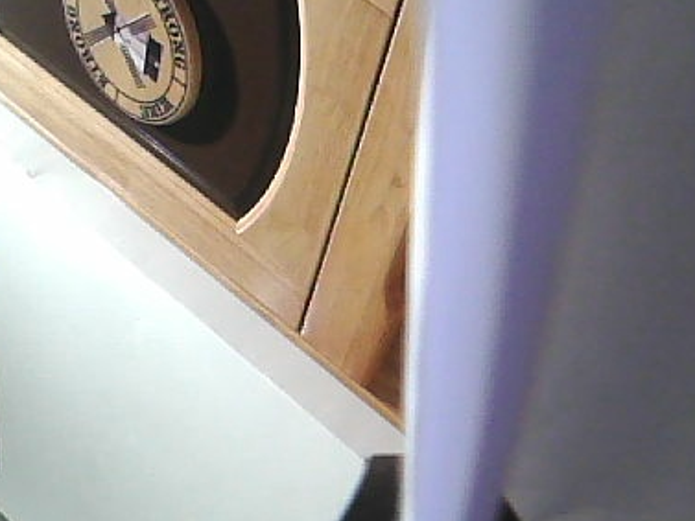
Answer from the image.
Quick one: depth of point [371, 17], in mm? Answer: Roughly 726 mm from the viewpoint.
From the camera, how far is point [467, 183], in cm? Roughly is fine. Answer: It's about 10 cm away.
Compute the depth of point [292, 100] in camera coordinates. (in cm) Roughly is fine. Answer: Roughly 78 cm from the viewpoint.
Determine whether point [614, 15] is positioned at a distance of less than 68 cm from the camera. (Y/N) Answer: Y
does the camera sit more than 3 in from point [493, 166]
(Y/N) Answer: Y
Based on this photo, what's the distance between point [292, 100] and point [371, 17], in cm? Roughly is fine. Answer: I'd say 10 cm.
